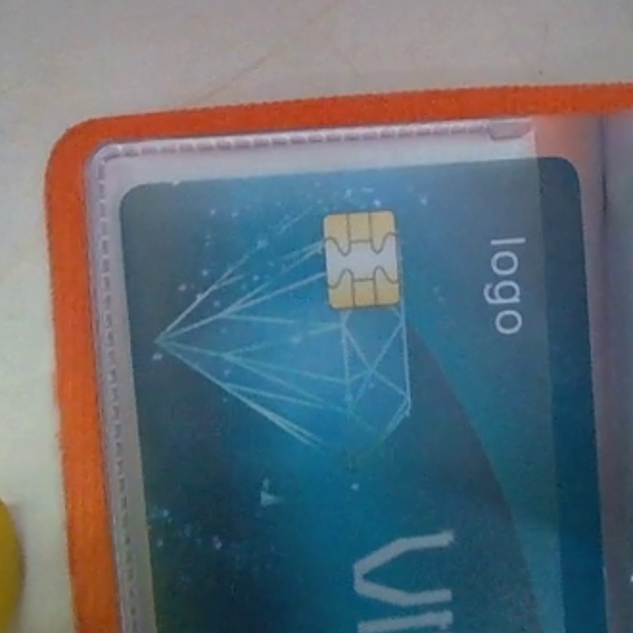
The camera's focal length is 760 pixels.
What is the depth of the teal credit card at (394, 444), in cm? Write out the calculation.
Actual span ≈ 5.8 cm
Edges: (143, 460), (593, 432)
Span in the image = √((593 - 143)² + (460 - 432)²) = 451 px
Depth = focal length · actual span / span in the image = 760 · 5.8 / 451 = 9.8 cm
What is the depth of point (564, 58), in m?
0.101
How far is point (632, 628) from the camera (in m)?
0.099
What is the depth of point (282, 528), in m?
0.096
